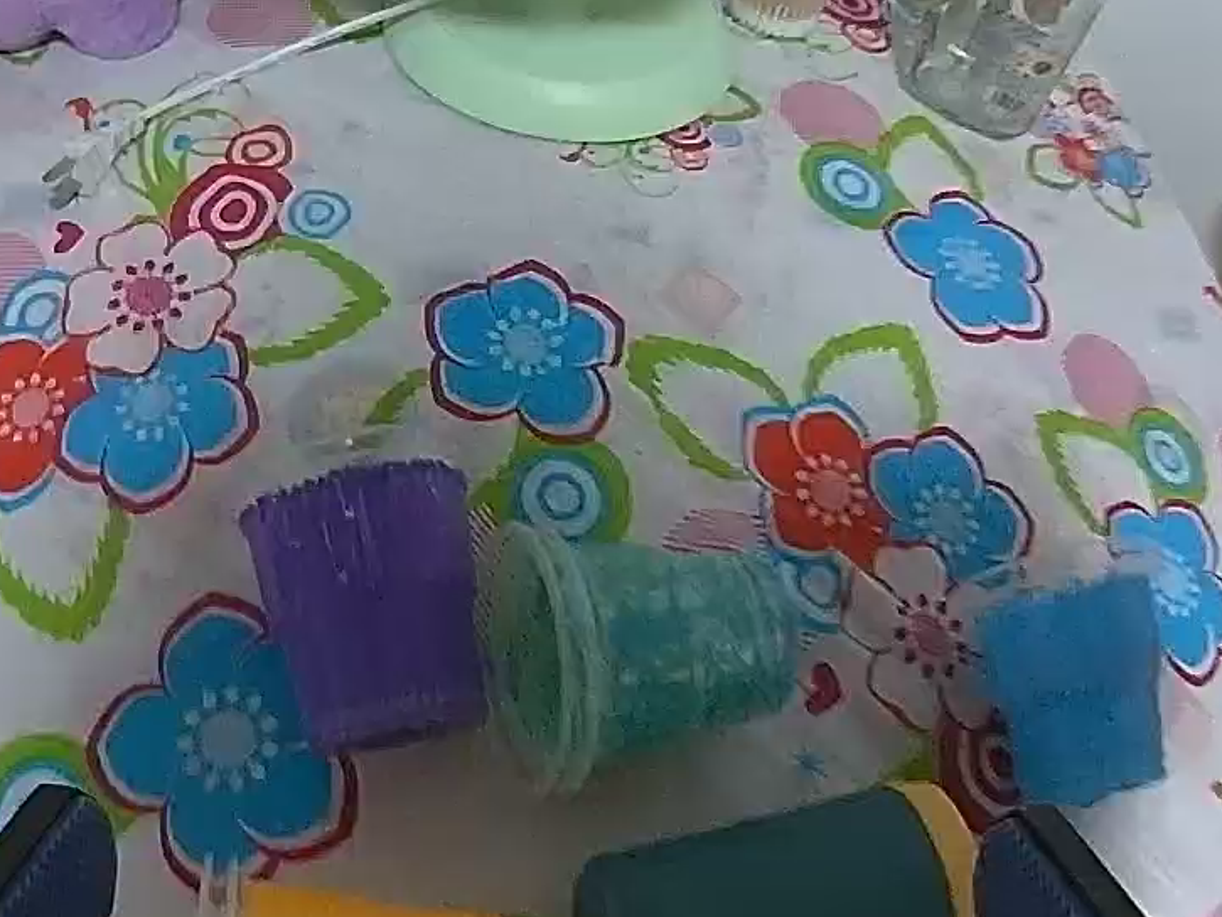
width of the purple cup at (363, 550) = 5.9 cm
